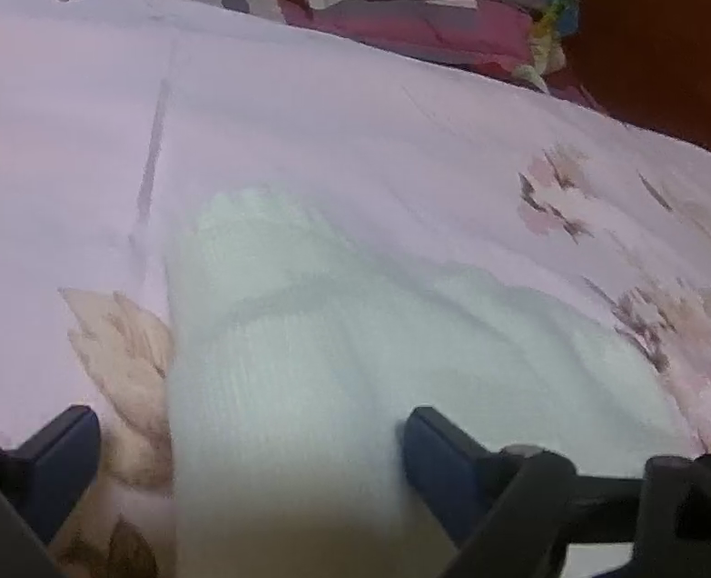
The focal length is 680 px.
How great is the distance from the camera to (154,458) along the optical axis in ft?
0.592

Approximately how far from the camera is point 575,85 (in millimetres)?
1357

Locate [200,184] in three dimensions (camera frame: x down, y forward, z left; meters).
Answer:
(-0.042, 0.264, 0.062)

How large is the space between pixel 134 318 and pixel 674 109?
1.236m

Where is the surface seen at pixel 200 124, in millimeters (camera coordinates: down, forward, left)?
(-74, 292, 69)

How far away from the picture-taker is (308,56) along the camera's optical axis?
37.9cm

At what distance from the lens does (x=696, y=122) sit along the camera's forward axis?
3.676 feet

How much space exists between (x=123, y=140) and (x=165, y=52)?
8.4 cm

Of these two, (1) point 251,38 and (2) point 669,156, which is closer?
(1) point 251,38

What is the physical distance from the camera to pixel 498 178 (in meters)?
0.379

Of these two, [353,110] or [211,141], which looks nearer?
[211,141]

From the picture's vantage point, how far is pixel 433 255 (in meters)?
0.300

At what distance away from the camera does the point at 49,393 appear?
0.176 meters

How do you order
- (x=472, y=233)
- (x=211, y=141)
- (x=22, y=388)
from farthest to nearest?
(x=472, y=233) > (x=211, y=141) > (x=22, y=388)

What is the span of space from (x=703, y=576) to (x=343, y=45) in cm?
39.1

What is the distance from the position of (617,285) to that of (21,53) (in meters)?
0.331

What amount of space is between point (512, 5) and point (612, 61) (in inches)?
10.19

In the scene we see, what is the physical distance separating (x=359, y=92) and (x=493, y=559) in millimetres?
332

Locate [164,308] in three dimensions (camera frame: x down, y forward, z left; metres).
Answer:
(0.007, 0.215, 0.062)

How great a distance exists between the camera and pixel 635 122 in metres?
1.251

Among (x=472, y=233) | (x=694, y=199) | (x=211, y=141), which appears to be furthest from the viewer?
(x=694, y=199)

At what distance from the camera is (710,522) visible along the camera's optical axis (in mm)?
85

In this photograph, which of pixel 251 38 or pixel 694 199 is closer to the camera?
pixel 251 38
